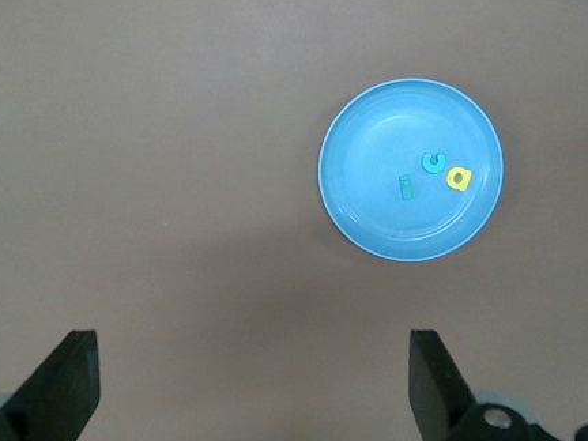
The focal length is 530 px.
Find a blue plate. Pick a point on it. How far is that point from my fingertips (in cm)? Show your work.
Where the fingertips would meet: pixel (255, 341), depth ~ 16.4 cm
Blue plate: pixel (410, 166), depth ~ 58.2 cm
Ahead = object depth - fingertip depth = 58.2 - 16.4 = 41.8 cm
Right of the fingertips ~ 14.4 cm
Down from the fingertips ~ -3.5 cm
Straight-line distance = sqrt(ahead**2 + right**2 + down**2) = sqrt(41.8**2 + 14.4**2 + (-3.5)**2) = 44.3 cm
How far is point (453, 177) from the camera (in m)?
0.58
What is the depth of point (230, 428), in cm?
60.8
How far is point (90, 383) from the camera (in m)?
0.14
